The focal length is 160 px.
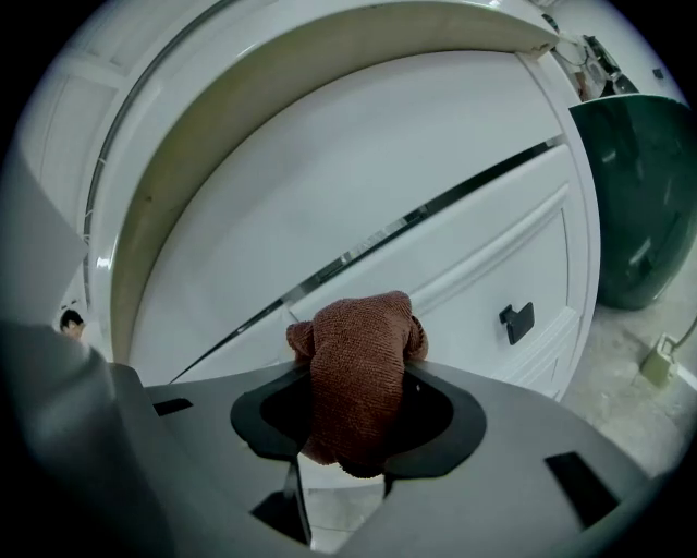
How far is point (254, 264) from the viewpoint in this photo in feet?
0.30

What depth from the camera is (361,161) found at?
0.08 meters

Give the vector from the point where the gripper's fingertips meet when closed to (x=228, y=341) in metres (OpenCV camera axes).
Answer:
(-0.094, -0.002, 0.003)

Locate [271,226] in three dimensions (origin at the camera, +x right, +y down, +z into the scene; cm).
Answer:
(-4.7, -3.0, 8.7)

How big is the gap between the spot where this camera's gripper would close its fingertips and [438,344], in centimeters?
6.7

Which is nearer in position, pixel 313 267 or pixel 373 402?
pixel 373 402

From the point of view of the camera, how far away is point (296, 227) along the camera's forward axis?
0.09 m

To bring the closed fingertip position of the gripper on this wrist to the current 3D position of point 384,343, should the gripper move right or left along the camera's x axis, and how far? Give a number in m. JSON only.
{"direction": "right", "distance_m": 0.022}

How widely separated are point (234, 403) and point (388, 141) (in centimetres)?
14.1

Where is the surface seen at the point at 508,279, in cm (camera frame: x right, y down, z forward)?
(11.4, 0.1, 9.6)

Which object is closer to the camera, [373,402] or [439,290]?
[373,402]

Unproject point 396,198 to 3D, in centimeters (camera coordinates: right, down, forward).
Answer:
(2.3, -4.3, 8.3)

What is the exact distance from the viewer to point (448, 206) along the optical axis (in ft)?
0.28

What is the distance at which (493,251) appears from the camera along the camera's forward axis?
88 millimetres

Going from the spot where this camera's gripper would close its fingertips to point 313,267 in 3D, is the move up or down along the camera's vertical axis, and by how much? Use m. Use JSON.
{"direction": "up", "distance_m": 0.059}

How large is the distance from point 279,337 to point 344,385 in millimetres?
58

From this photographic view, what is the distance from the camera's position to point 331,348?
0.08 metres

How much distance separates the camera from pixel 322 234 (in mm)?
88

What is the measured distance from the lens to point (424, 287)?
0.09 meters

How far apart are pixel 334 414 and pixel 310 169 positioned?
128 millimetres

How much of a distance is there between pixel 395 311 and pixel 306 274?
0.06 metres

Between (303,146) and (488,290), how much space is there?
5.86 inches

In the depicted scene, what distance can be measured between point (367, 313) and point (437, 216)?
6.7 cm

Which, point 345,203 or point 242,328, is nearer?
point 345,203

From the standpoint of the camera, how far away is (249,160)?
7.6 cm
